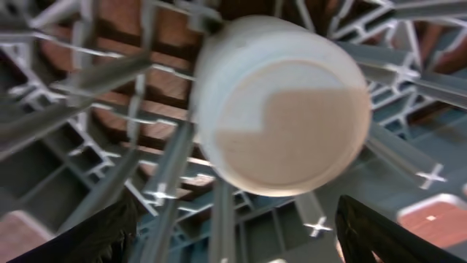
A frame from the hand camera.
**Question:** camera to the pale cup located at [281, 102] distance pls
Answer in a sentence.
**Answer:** The camera sees the pale cup located at [281, 102] at a depth of 82 millimetres.

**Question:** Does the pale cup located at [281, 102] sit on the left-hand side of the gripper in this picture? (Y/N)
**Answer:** N

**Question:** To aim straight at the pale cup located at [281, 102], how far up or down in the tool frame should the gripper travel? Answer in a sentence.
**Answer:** The gripper-frame vertical offset from the gripper line to the pale cup located at [281, 102] comes out to 46 millimetres up.

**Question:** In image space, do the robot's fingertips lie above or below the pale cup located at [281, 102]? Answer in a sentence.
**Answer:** The robot's fingertips appear below the pale cup located at [281, 102] in the photo.

